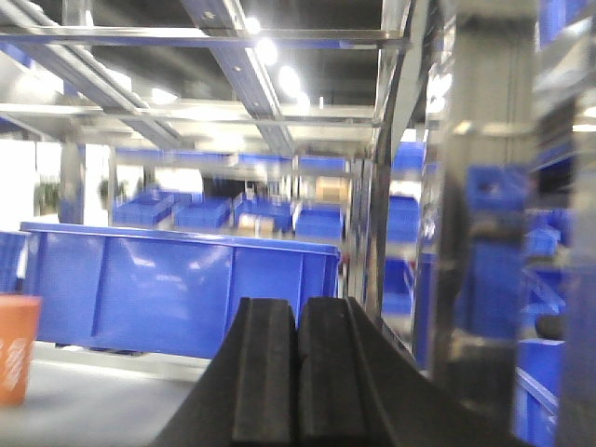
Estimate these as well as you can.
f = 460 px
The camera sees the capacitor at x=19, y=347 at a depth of 38.7 cm.
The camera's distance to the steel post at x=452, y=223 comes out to 23.7 cm.
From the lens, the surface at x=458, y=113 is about 22.4 cm away.
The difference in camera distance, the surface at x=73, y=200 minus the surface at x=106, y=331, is 30.9 cm.
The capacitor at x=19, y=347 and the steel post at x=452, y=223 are 36.4 cm apart.
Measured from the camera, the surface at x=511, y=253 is 23.4 cm away.
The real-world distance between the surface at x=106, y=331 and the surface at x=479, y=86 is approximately 61.1 cm.
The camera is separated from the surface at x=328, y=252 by 64.1 cm.
